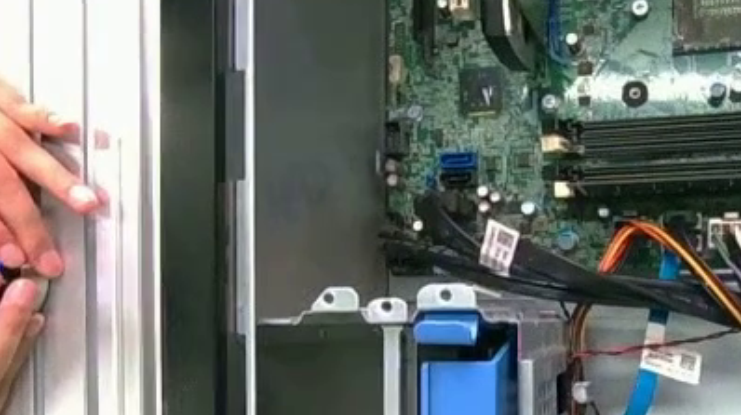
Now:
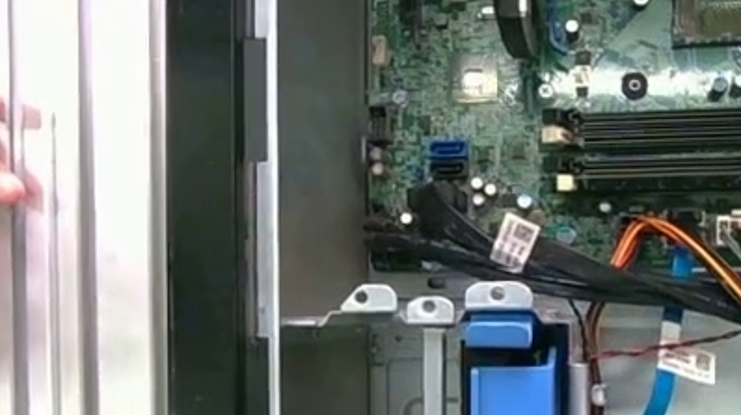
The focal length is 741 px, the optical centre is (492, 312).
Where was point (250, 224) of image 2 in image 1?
[230, 234]
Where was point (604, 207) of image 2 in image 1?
[602, 212]
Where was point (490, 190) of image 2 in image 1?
[495, 198]
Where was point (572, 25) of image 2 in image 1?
[572, 38]
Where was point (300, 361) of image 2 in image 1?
[299, 359]
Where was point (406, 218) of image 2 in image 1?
[418, 226]
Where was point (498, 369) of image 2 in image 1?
[445, 364]
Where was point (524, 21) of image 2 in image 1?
[511, 39]
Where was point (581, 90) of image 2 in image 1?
[583, 99]
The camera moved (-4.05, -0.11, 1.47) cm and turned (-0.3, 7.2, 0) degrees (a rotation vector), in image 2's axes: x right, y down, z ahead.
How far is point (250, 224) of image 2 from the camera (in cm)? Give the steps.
Match in image 1: (230, 234)
Lens distortion: small
Without the rotation = (230, 234) rotated by (0.3, -7.2, 0) degrees = (120, 226)
Parallax in x = 120 - 250 = -130 px
Pixels from centre = 120 - 492 = -372 px
Depth = (focal length × move right - pixels from centre × move ahead) / parallax = (741 × (-4.05) - (-372) × 1.47) / (-130) = (-3001.05 - (-546.84)) / (-130) = -2454.21 / (-130) = 18.9 cm
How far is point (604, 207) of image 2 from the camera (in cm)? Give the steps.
Match in image 1: (602, 212)
Lens distortion: small
Without the rotation = (602, 212) rotated by (0.3, -7.2, 0) degrees = (508, 209)
Parallax in x = 508 - 604 = -96 px
Pixels from centre = 508 - 492 = 16 px
Depth = (focal length × move right - pixels from centre × move ahead) / parallax = (741 × (-4.05) - 16 × 1.47) / (-96) = (-3001.05 - 23.52) / (-96) = -3024.57 / (-96) = 31.5 cm
